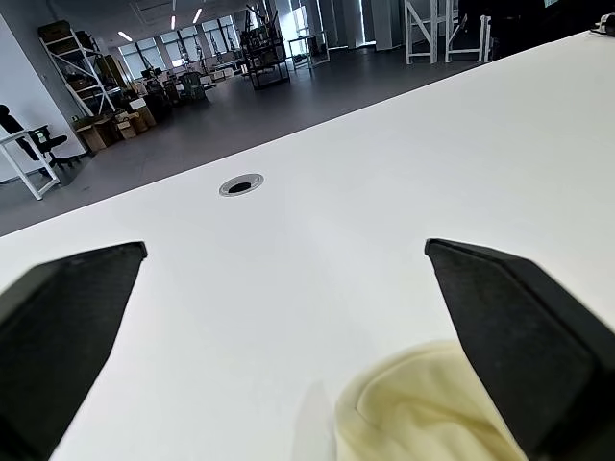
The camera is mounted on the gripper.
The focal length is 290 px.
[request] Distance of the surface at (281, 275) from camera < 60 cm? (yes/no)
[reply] Yes.
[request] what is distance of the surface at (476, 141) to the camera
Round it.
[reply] 36 cm.
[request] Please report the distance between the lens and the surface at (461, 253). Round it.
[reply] 8 cm.
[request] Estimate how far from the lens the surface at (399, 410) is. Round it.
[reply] 13 cm.
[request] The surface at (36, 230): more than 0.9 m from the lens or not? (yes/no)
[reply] No.
